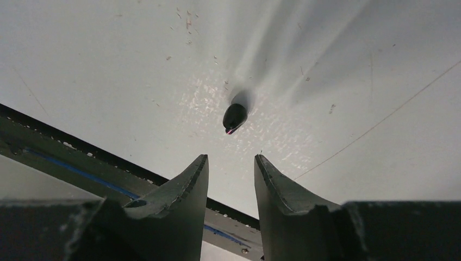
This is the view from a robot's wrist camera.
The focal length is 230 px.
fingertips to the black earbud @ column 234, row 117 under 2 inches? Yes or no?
yes

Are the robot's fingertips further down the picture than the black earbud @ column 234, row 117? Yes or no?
yes

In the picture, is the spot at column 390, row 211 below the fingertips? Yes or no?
yes

